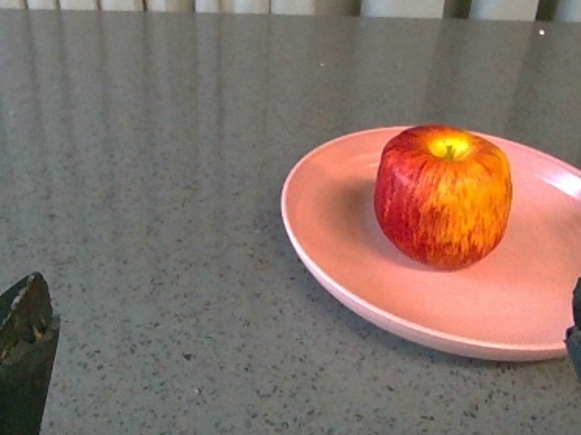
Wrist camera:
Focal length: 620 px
Is the plate at (527, 290) at a distance of less than 0.2m from the tips of the gripper fingers? Answer yes or no.
Answer: no
Is the apple at (444, 197) at a distance of less than 0.1m from the tips of the gripper fingers? Answer yes or no.
Answer: no
